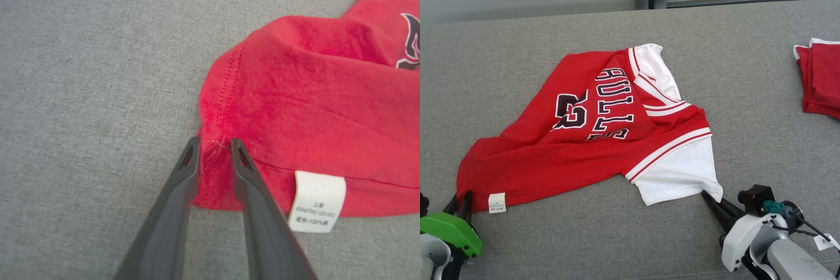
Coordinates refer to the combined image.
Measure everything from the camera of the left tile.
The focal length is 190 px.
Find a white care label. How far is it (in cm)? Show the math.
Location: (317, 202)
Opposite edges: (312, 233), (321, 174)
Size in the image = sqrt((321 - 312)^2 + (233 - 174)^2) = 60 px
Actual size ≈ 3.0 cm
Distance = focal length * actual size / size in the image = 190 * 3.0 / 60 = 9.5 cm
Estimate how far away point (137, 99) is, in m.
0.110
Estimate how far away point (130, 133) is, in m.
0.103
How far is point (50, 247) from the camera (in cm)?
8.3
